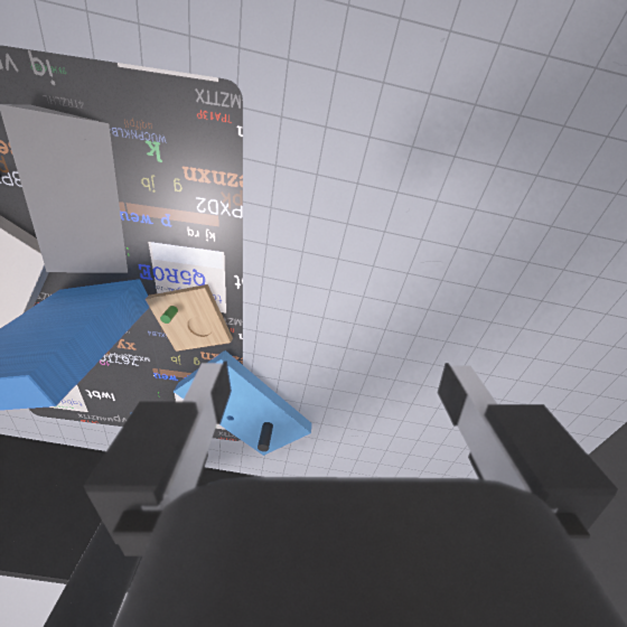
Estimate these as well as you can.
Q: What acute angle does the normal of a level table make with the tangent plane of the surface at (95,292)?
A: 0 deg
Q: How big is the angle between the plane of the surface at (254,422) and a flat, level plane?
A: 1 deg
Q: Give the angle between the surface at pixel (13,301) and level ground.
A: 0 deg
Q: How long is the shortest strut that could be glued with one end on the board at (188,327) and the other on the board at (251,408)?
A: 1.6 centimeters
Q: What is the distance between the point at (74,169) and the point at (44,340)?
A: 14.5 centimeters
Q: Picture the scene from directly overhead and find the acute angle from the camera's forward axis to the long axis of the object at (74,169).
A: 7 deg
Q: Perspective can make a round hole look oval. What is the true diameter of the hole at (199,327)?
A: 2.8 centimeters
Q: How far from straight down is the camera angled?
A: 33 deg
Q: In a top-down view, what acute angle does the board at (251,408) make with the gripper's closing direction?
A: 50 deg
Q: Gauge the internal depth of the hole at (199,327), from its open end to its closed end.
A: 0.3 centimeters
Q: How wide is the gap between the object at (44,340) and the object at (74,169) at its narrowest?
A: 0.8 centimeters
